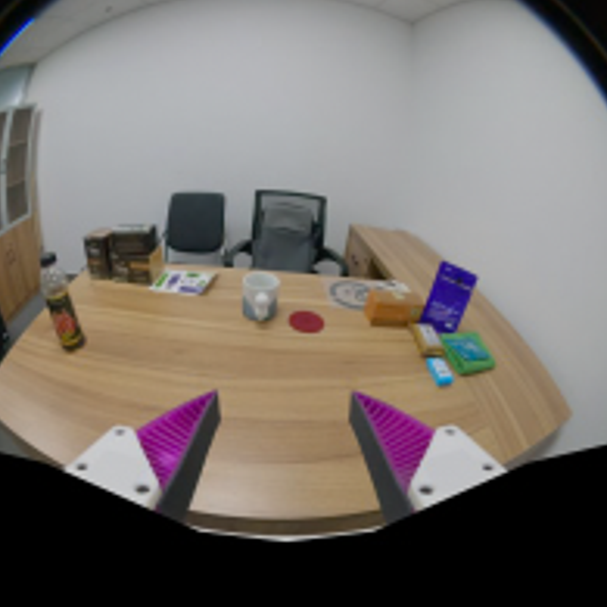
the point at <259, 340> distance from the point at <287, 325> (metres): 0.09
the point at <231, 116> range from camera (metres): 1.47
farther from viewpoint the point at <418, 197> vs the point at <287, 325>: point at <418, 197>
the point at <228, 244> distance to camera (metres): 1.96
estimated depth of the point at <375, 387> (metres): 0.53
